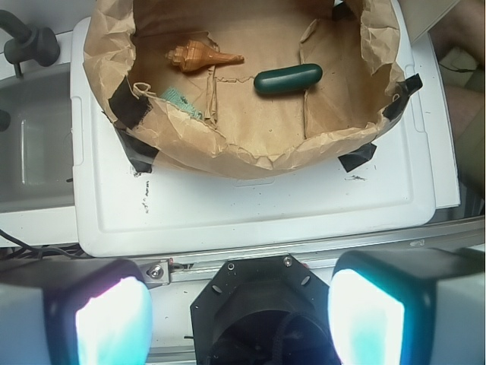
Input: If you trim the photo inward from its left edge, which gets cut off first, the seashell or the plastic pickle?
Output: The seashell.
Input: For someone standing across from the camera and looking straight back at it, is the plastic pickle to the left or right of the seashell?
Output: Left.
